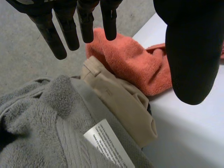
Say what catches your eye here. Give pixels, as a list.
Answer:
- grey towel (42,133)

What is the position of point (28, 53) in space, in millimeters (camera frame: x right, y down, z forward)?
(-308, -115, 499)

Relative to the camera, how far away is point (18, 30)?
0.479 metres

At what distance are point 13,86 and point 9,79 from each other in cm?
2.9

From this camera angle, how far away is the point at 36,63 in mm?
514

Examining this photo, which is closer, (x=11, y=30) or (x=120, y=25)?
(x=11, y=30)

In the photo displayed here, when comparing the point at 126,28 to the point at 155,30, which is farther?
the point at 126,28

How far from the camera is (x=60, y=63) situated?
549 millimetres

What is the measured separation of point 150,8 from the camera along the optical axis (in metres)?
0.693

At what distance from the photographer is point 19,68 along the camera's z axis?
0.493 meters

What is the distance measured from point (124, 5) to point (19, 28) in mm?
447

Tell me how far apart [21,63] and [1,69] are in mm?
63

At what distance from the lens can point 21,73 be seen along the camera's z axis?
49.8 cm

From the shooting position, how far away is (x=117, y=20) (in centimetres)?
62.6

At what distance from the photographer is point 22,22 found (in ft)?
1.578

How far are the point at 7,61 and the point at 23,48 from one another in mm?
70

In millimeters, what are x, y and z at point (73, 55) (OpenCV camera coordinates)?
(-158, -121, 568)
